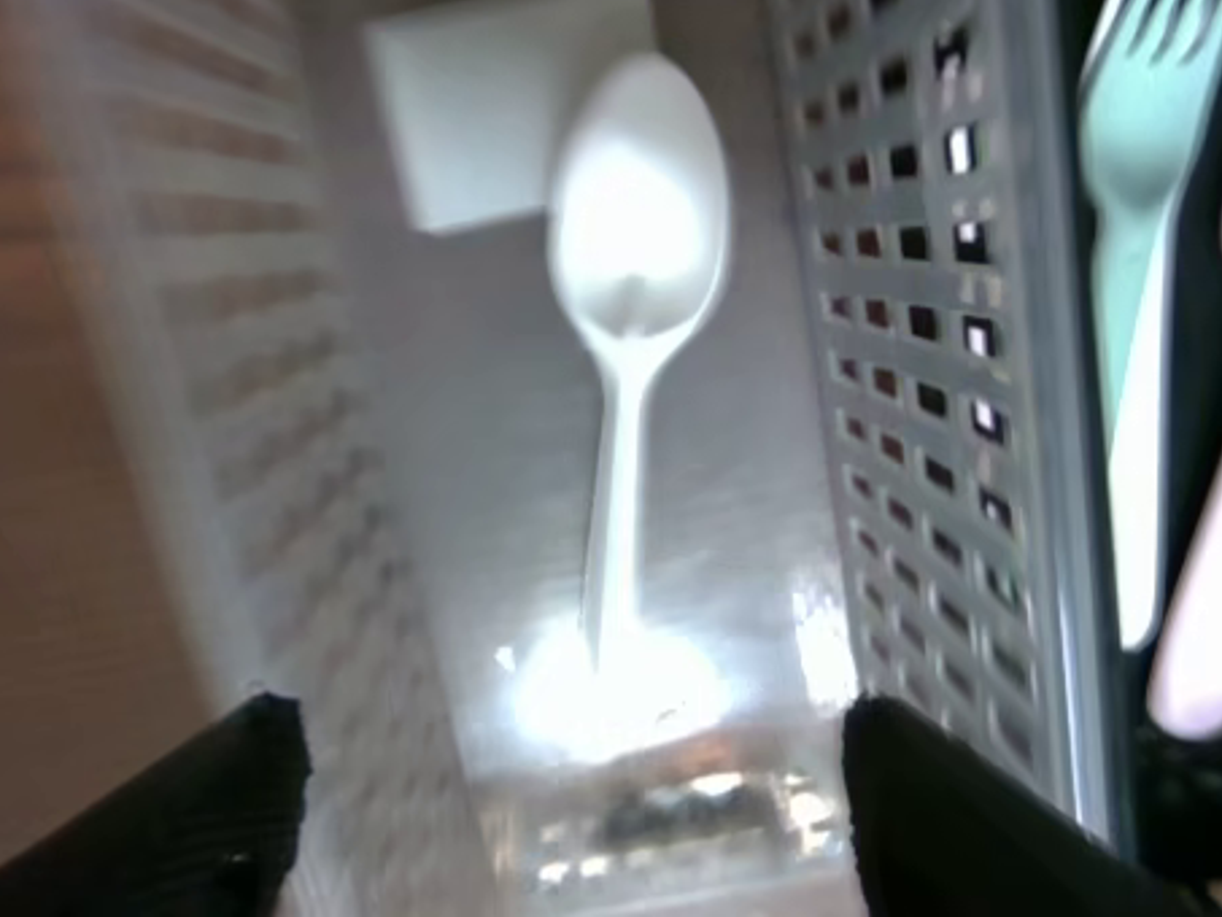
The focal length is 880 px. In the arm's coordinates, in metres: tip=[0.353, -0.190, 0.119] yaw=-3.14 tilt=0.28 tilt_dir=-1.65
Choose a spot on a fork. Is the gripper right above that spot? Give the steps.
Fork: pixel (1161, 52)
Going straight down, the gripper lands at: (549, 483)
Gap right in the picture ≈ 0.128 m
Gap up in the picture ≈ 0.098 m
Picture right, in the arm's axes = (cos(yaw), sin(yaw)) = (cos(-3.14), sin(-3.14)) = (-1.000, -0.002)
Picture up, in the arm's axes = (-sin(yaw), cos(yaw)) = (0.002, -1.000)
Move = gap right · picture right + gap up · picture up = 0.128 · (-1.000, -0.002) + 0.098 · (0.002, -1.000) = (-0.128, -0.098) m
New position = tip + move = (0.353, -0.190) + (-0.128, -0.098) = (0.225, -0.288) m
Length of the move = √((-0.128)² + (-0.098)²) = 0.161 m
Lined up (within 0.02 m)? 0.161 ≥ 0.02, so no
